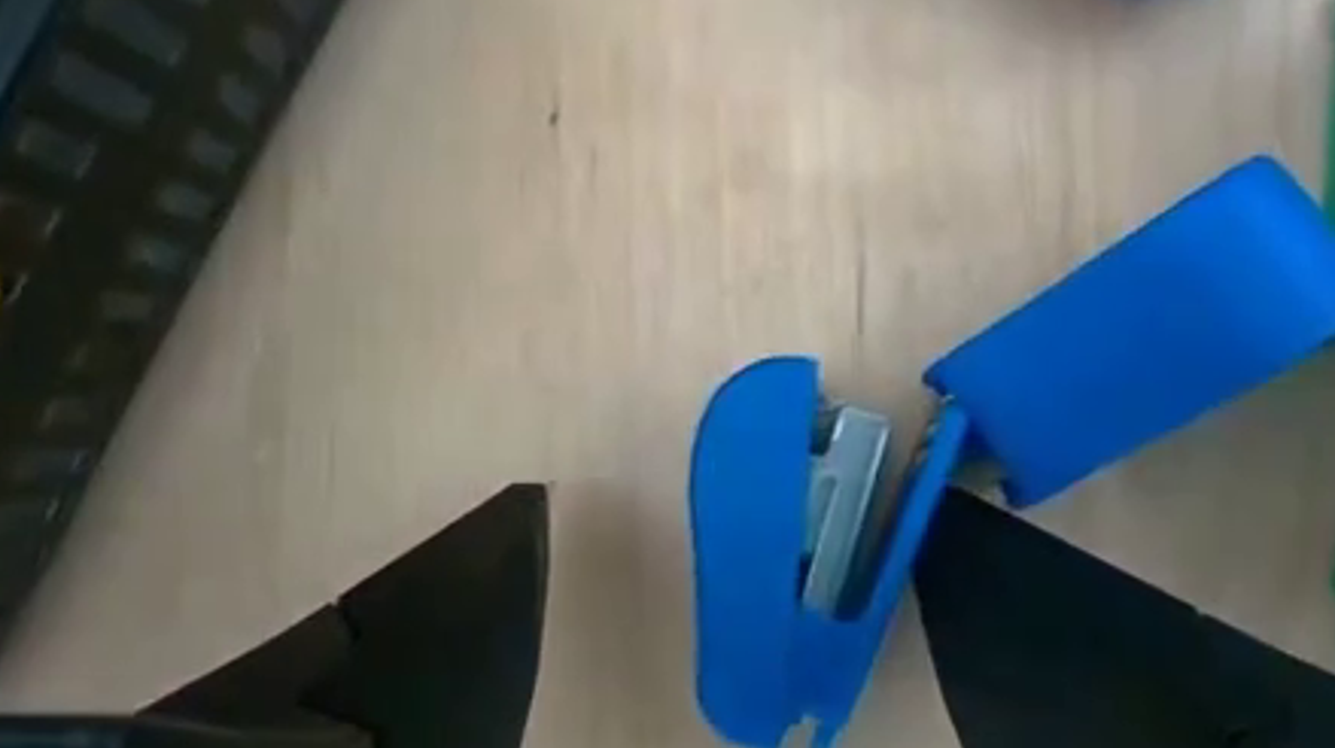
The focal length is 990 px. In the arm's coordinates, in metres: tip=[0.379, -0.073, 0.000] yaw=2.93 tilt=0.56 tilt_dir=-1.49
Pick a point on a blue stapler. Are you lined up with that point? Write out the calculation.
Blue stapler: pixel (789, 564)
Where the gripper would land: (729, 528)
Offset right in the image: about 0.007 m
Offset up in the image: about -0.004 m
Image right, in the arm's axes = (cos(yaw), sin(yaw)) = (cos(2.93), sin(2.93)) = (-0.978, 0.210)
Image up, in the arm's axes = (-sin(yaw), cos(yaw)) = (-0.210, -0.978)
Move = offset right * image right + offset up * image up = 0.007 * (-0.978, 0.210) + (-0.004) * (-0.210, -0.978) = (-0.006, 0.005) m
Target = tip + move = (0.379, -0.073) + (-0.006, 0.005) = (0.373, -0.068) m
Length of the move = sqrt((-0.006)^2 + 0.005^2) = 0.008 m
Lined up (within 0.02 m)? 0.008 < 0.02, so yes
